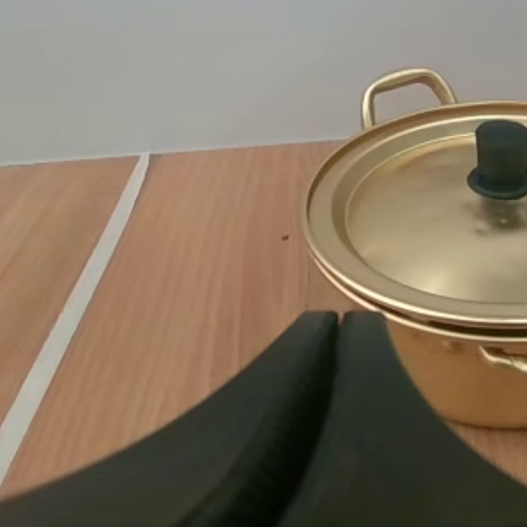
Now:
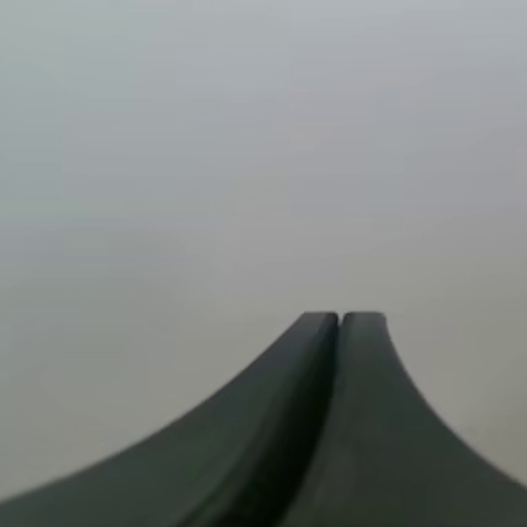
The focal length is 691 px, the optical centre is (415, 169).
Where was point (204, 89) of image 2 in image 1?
out of view
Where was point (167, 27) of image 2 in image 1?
out of view
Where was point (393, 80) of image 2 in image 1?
out of view
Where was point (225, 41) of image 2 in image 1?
out of view
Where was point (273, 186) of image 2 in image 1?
out of view
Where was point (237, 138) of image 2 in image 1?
out of view
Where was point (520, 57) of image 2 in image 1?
out of view
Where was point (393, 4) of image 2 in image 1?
out of view
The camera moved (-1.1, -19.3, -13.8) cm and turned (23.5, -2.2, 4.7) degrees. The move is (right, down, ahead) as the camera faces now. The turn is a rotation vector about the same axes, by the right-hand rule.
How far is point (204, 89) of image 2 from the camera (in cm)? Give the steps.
In image 1: out of view, so can't triangulate
Depth by eye ≈ 52.8 cm
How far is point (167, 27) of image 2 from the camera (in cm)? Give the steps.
In image 1: out of view, so can't triangulate
Depth by eye ≈ 51.7 cm
